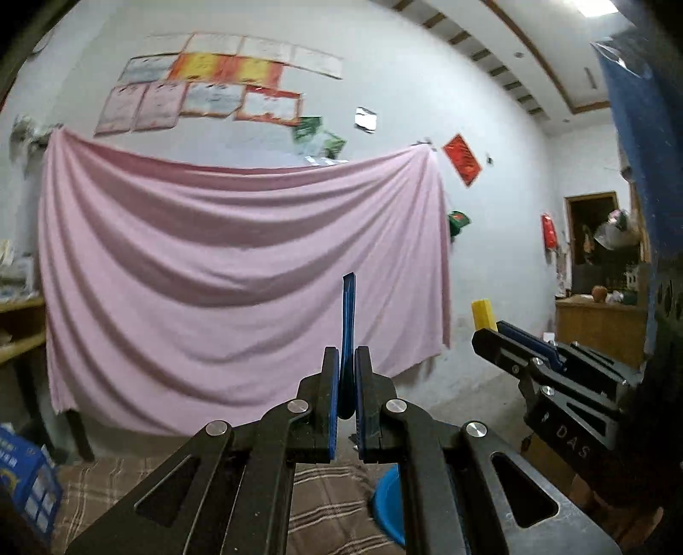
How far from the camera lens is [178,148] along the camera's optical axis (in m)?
0.765

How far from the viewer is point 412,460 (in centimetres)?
5.3

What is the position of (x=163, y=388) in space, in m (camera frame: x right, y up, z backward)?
(-0.601, -0.338, -0.681)

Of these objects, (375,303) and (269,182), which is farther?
(375,303)

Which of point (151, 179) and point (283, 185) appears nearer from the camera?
point (151, 179)

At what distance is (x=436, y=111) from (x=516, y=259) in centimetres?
134.2

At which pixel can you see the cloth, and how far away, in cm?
[325,491], 25.6 cm

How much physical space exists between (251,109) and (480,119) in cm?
190.5

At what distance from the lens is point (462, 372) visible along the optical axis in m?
1.525

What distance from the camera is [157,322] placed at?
27.78 inches

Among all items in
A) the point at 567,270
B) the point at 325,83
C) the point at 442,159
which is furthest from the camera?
the point at 567,270

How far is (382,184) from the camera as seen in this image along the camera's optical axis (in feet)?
3.784

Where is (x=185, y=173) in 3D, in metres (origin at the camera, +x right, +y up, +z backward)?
(-0.552, 0.402, -0.735)

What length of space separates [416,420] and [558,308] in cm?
99.7

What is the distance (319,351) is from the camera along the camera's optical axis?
0.992m

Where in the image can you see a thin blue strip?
(348, 316)

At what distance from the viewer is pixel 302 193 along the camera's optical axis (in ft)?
3.142

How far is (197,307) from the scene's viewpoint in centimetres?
79.7

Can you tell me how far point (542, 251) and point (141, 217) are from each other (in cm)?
322.6
